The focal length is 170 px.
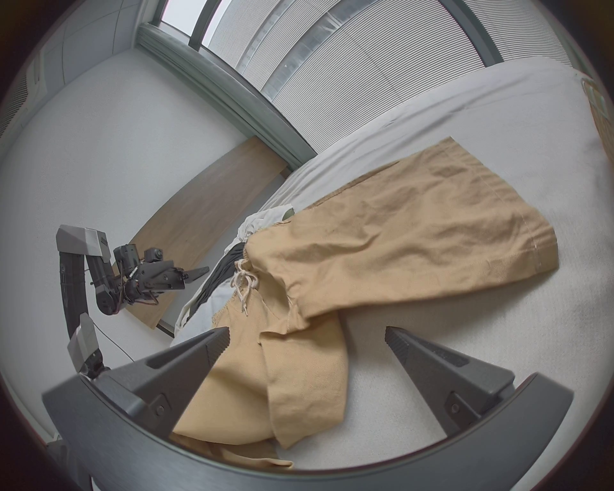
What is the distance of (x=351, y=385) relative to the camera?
91 millimetres

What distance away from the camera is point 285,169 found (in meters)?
1.362

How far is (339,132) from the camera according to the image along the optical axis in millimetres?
1036

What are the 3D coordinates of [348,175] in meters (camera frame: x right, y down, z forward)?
(0.097, -0.165, 0.364)

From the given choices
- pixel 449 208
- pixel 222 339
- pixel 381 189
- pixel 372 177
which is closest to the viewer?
pixel 222 339

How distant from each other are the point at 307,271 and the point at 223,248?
3.028ft

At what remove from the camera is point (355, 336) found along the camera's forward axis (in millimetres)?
113

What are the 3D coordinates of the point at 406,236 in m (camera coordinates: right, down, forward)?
(0.087, -0.009, 0.131)

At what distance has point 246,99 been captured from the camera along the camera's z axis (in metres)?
0.919

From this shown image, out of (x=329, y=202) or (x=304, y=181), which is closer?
(x=329, y=202)

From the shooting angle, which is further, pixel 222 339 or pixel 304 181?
pixel 304 181

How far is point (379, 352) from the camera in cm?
9.5

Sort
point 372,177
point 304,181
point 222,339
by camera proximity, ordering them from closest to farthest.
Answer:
point 222,339
point 372,177
point 304,181

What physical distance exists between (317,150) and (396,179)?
48.26 inches

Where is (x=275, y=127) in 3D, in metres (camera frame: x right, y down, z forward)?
(-0.238, -0.895, 1.074)

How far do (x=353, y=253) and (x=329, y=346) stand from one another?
0.094 m

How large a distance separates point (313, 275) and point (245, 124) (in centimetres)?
145.6

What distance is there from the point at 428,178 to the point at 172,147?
1386 mm

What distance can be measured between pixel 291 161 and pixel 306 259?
130.7cm

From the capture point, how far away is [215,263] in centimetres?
90.8

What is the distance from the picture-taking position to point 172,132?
2.694ft

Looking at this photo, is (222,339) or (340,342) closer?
(222,339)

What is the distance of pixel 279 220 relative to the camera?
482mm
